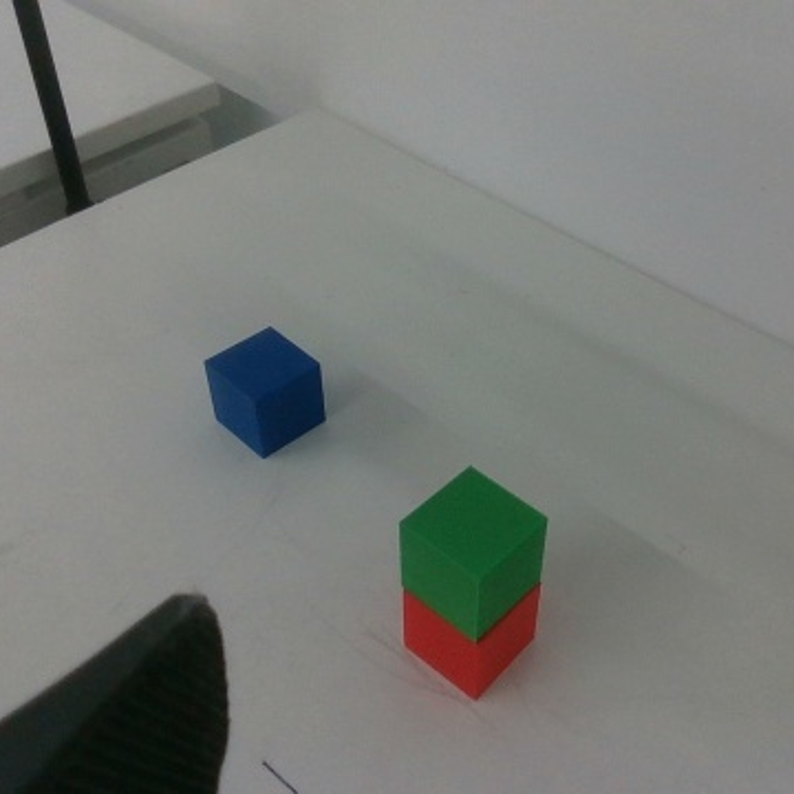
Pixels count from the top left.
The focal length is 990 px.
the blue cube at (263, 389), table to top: 6 cm.
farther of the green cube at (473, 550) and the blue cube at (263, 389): The blue cube.
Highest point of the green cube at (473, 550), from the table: 10 cm.
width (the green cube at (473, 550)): 7 cm.
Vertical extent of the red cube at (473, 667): 4 cm.
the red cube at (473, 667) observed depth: 49 cm.
